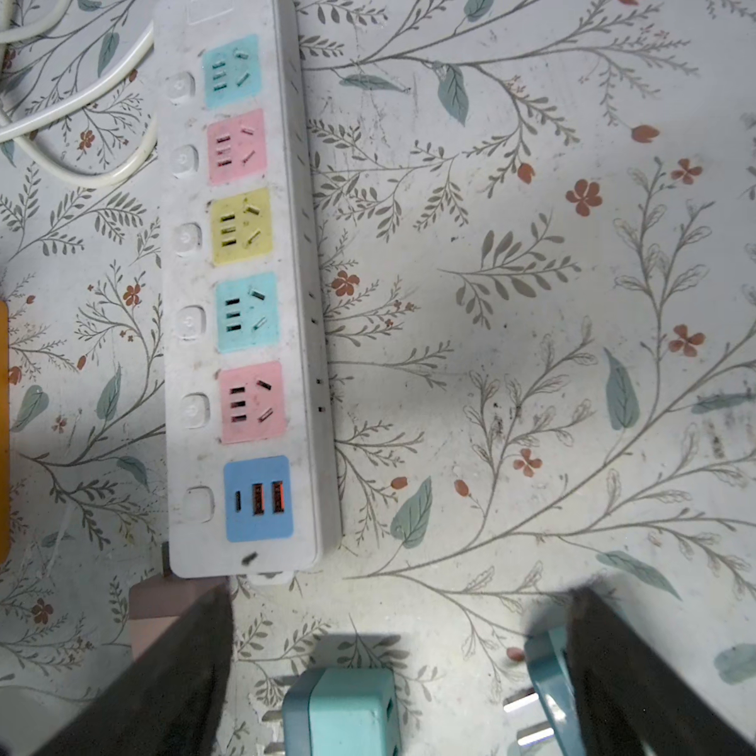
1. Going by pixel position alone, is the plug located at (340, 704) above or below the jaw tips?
Below.
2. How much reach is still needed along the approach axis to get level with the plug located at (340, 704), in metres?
0.039 metres.
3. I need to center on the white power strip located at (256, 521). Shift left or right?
Left.
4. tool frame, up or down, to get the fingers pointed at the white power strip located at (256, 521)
Down.
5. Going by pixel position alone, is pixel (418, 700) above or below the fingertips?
Below.
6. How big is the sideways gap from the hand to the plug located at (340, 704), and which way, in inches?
Left: 0.9 inches.
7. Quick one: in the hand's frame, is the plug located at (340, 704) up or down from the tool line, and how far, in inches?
Down: 4.4 inches.
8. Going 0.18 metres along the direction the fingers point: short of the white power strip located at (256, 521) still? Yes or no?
No.
